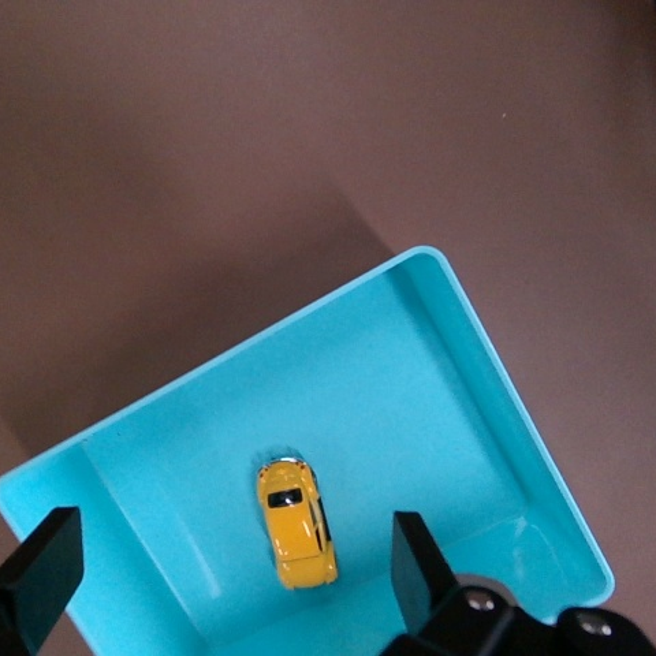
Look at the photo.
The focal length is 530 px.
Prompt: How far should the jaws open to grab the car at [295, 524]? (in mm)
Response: Around 47 mm

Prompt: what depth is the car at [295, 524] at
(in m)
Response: Around 0.399 m

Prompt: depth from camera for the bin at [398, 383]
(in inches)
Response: Around 16.1 in

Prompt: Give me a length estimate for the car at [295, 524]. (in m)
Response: Around 0.103 m

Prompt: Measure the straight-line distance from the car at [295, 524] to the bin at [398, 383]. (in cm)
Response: Around 13.2 cm

